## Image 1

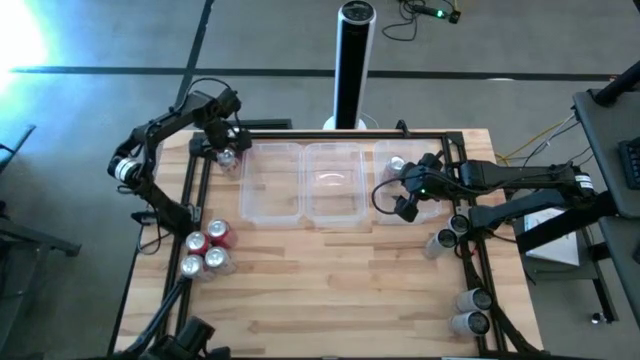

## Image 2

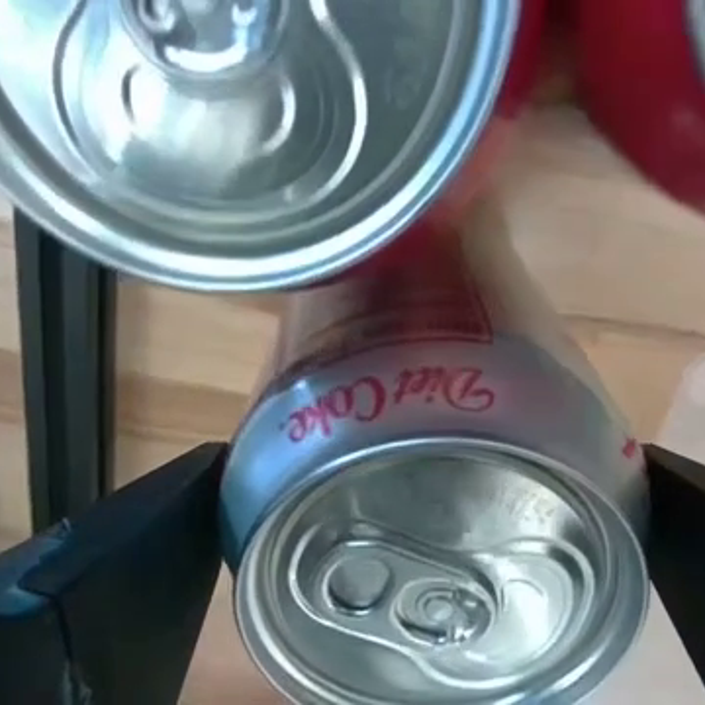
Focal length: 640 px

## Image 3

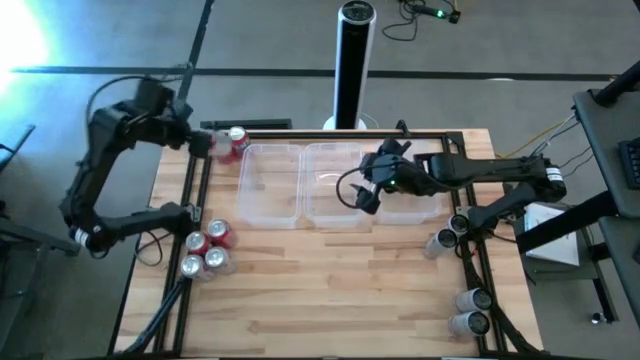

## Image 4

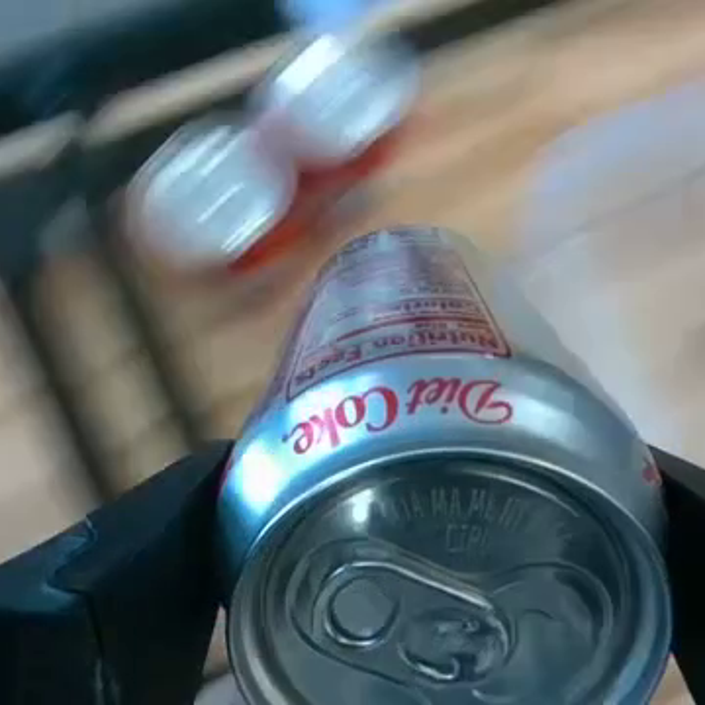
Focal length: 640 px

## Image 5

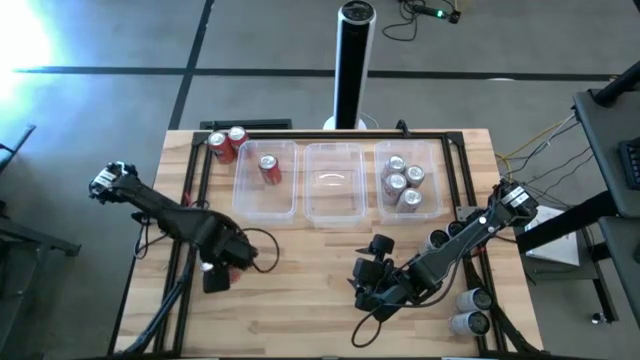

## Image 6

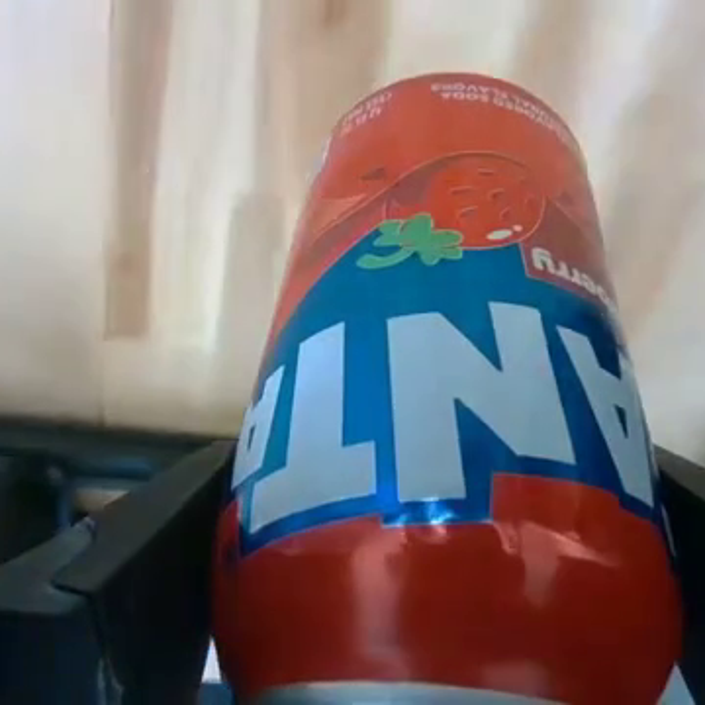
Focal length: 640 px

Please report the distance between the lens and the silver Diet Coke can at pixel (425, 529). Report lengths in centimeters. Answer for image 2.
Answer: 8.0
